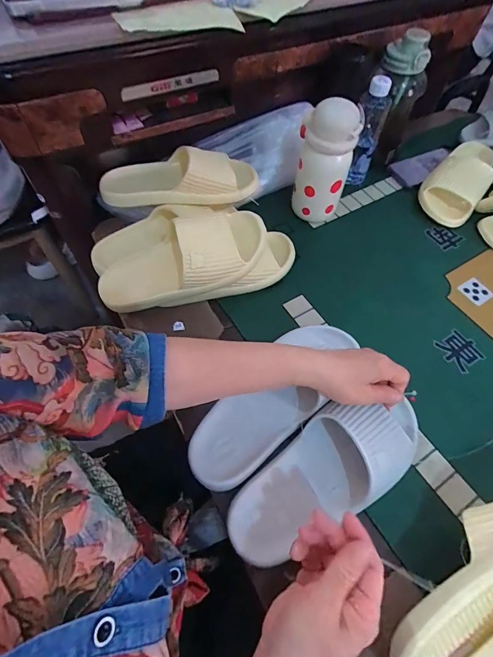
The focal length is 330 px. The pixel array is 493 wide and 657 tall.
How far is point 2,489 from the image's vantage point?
0.668 ft

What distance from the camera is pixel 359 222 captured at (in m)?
0.64

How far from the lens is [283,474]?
14.89 inches

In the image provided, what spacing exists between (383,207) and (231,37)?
39.7 centimetres

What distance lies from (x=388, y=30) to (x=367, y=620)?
857 millimetres

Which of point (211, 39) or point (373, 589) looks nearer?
point (373, 589)

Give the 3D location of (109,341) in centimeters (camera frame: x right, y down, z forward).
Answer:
(-12.2, 1.1, 29.7)

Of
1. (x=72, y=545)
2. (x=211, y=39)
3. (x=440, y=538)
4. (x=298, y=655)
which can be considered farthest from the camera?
(x=211, y=39)

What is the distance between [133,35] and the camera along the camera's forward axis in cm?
41.0

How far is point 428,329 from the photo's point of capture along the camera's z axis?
51.1 centimetres

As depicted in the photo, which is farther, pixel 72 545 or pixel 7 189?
pixel 7 189

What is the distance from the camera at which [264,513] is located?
35.6cm

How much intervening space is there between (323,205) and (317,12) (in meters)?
0.28

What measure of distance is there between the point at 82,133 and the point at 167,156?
5.92 inches

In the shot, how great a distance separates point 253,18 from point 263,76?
8.3 centimetres

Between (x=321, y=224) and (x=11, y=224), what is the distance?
0.65 metres

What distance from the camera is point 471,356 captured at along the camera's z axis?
48.8 cm

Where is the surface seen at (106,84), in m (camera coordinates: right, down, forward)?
(-0.185, -0.324, 0.435)

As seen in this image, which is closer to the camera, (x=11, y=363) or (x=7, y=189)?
(x=11, y=363)

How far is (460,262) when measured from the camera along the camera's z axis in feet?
1.94

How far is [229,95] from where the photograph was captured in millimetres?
546

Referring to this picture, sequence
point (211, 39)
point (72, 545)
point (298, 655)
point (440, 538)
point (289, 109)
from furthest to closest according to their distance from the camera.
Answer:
point (289, 109)
point (211, 39)
point (440, 538)
point (298, 655)
point (72, 545)

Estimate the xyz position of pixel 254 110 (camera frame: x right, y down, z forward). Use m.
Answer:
(0.015, -0.387, 0.580)
